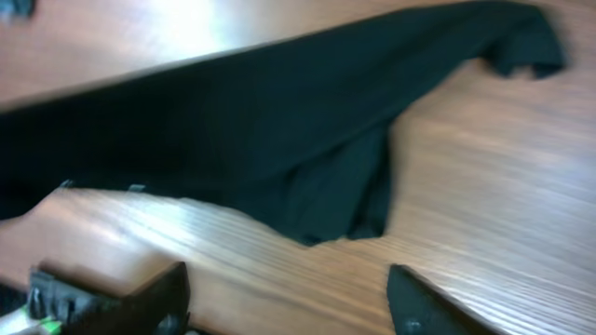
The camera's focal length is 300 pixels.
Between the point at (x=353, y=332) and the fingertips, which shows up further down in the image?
The point at (x=353, y=332).

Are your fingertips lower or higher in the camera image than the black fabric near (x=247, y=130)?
Lower.

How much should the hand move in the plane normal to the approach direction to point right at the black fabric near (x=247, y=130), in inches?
2.3 in left, then 1.5 in down.

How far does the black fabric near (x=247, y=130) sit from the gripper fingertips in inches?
Roughly 11.1 in.

